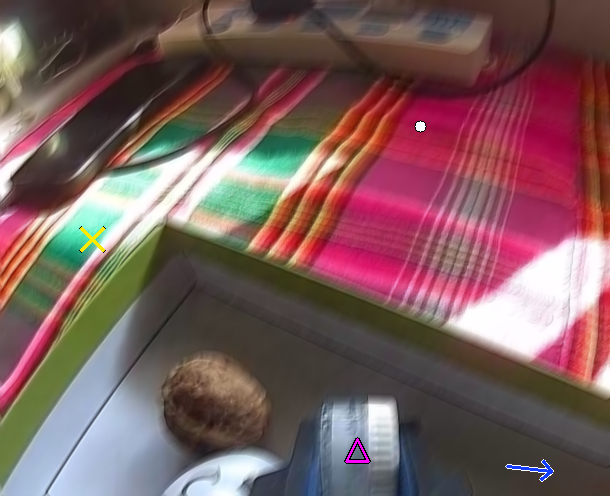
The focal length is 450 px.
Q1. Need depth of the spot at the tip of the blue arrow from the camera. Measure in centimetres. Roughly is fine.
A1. Approx. 11cm.

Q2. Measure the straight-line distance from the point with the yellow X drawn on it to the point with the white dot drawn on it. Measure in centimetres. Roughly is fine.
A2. Approx. 18cm.

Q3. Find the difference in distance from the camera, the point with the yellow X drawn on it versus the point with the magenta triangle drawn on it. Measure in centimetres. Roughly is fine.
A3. Approx. 11cm.

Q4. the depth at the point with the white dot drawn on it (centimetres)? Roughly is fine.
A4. Approx. 23cm.

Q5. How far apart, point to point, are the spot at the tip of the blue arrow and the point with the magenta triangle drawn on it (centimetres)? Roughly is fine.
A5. Approx. 6cm.

